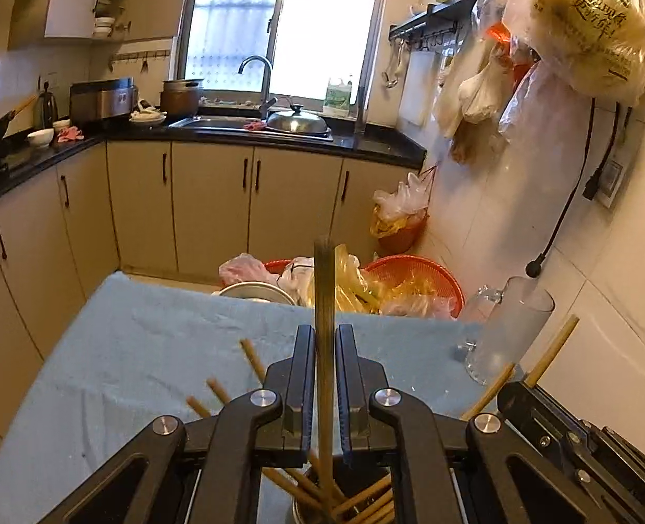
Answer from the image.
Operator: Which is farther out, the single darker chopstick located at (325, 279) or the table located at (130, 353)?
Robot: The table.
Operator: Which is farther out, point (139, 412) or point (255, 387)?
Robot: Point (255, 387).
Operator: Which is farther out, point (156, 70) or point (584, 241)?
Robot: Point (156, 70).
